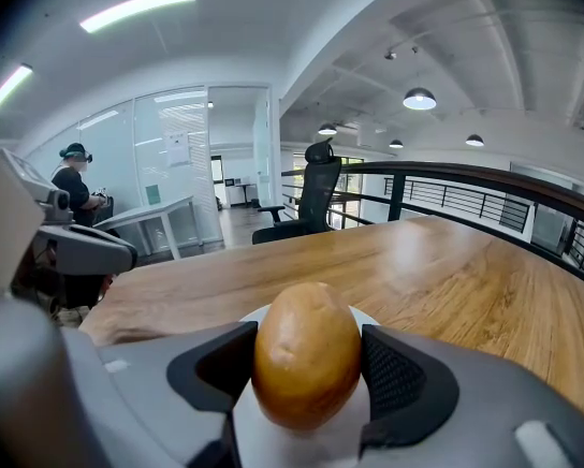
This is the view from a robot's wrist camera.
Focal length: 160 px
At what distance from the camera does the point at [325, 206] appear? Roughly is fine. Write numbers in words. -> Forty-three inches.
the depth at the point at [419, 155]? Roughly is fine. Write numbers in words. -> One hundred seventy-two inches.
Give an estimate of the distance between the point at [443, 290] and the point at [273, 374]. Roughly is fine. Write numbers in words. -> Ten inches.
